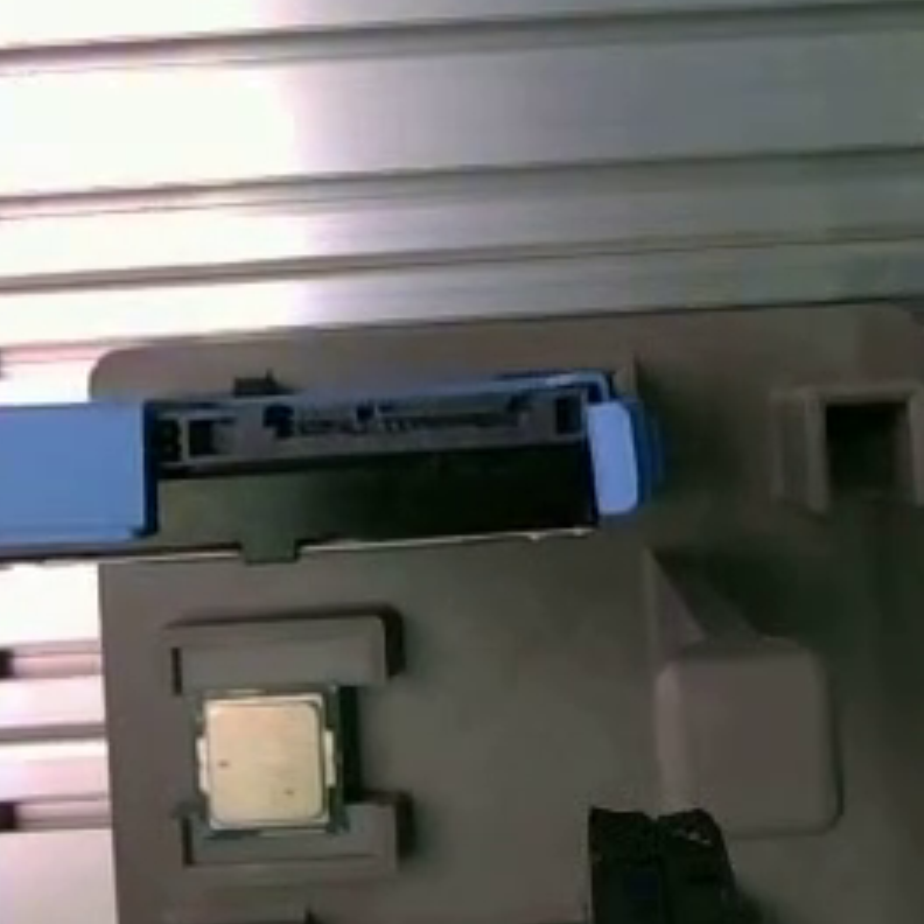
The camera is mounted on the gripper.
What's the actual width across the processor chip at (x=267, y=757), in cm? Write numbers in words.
three centimetres
